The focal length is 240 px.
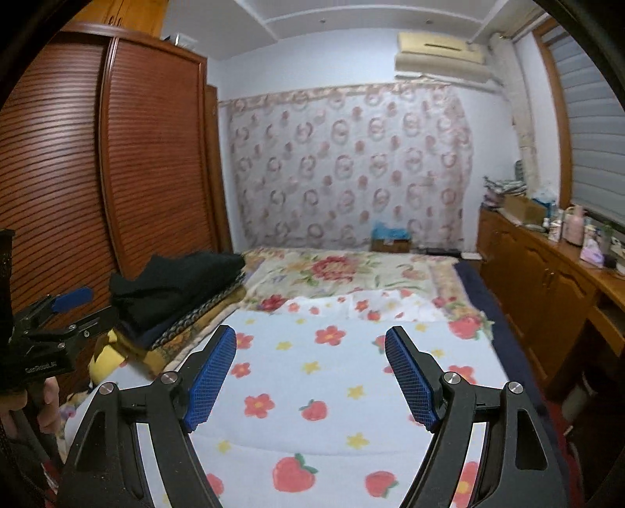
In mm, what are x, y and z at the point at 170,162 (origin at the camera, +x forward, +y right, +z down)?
(977, -701, -513)

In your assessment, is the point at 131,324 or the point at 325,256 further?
the point at 325,256

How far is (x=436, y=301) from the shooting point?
96.7cm

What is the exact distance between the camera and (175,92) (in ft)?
2.824

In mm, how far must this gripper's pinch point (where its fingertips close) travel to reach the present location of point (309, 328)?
369

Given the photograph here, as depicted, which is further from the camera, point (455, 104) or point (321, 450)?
point (455, 104)

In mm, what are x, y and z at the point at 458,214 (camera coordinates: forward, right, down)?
(1762, 1250, -436)

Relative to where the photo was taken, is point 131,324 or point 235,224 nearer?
point 131,324

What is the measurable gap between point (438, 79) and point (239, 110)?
1.797 metres

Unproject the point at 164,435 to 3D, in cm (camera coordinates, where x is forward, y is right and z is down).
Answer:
(4.8, -4.4, 5.0)

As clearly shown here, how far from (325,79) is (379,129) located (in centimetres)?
64.4

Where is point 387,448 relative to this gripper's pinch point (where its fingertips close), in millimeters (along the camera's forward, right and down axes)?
(104, 95, 197)

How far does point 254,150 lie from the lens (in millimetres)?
1990

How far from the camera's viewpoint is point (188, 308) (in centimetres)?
41.2

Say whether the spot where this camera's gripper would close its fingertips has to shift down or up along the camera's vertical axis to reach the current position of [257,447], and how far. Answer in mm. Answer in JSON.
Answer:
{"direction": "down", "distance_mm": 204}

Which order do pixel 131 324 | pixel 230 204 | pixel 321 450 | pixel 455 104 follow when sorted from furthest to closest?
pixel 230 204 > pixel 455 104 > pixel 131 324 > pixel 321 450

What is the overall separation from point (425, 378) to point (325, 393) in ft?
0.973

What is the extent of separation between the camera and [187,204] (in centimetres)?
115.0

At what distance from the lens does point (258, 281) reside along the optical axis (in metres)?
1.237

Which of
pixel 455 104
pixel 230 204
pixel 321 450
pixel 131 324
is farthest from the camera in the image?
pixel 230 204

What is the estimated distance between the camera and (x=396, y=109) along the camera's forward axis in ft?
5.169

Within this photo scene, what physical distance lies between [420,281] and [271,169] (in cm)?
159.0

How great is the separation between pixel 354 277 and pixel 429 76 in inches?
70.40

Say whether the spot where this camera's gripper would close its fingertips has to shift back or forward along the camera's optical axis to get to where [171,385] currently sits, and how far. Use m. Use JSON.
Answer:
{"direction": "back", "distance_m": 0.060}

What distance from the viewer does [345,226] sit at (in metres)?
2.089

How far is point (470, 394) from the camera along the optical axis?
2.46 inches

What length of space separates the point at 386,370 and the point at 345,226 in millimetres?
1813
